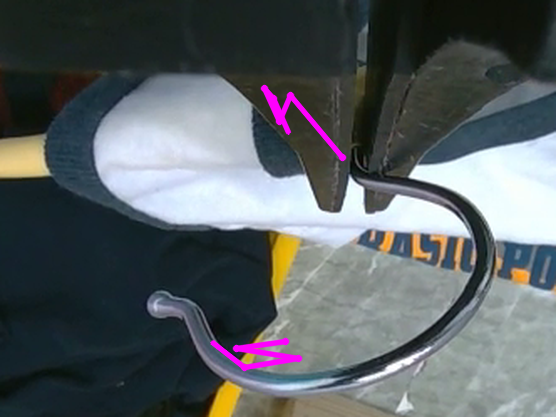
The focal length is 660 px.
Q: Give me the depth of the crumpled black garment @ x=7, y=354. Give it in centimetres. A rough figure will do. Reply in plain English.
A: Maybe 36 centimetres.
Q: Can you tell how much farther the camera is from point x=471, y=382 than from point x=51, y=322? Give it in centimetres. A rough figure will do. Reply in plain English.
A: Around 7 centimetres, I think.
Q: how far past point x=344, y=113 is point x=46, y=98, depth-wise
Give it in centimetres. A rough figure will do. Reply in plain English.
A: Around 25 centimetres deeper.
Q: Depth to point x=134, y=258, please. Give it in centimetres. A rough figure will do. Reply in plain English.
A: 30 centimetres or so.
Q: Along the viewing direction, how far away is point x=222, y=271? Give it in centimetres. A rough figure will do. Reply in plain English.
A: Point x=222, y=271 sits about 31 centimetres away.
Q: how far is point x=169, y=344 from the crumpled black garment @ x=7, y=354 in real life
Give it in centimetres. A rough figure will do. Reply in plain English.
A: 9 centimetres
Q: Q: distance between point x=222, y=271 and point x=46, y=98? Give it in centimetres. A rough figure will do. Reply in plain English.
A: Estimated: 12 centimetres.
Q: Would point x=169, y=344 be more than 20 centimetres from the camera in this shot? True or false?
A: True
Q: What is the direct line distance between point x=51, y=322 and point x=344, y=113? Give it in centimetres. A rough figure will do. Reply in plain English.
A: About 28 centimetres, straight-line.
